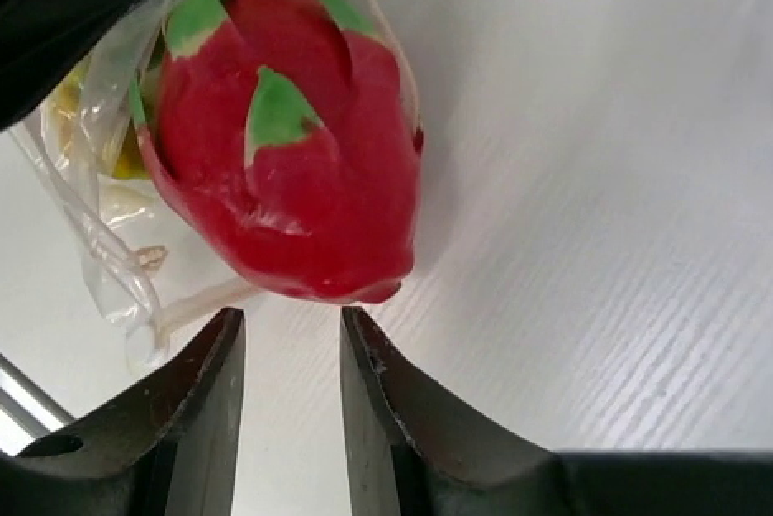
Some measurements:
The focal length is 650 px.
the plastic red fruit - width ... 107 millimeters
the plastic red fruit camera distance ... 187 millimeters
